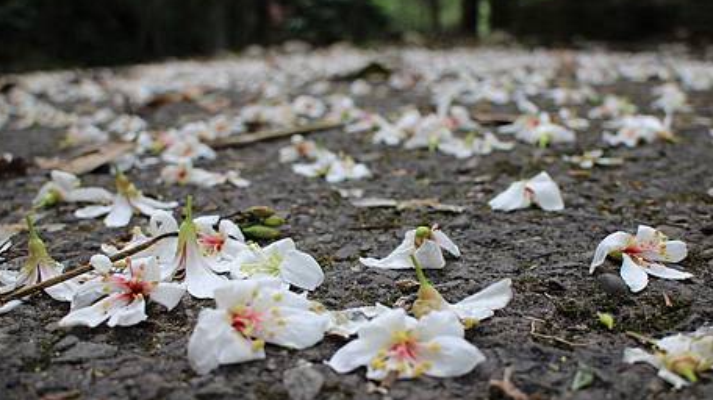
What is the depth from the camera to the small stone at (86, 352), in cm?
24.4
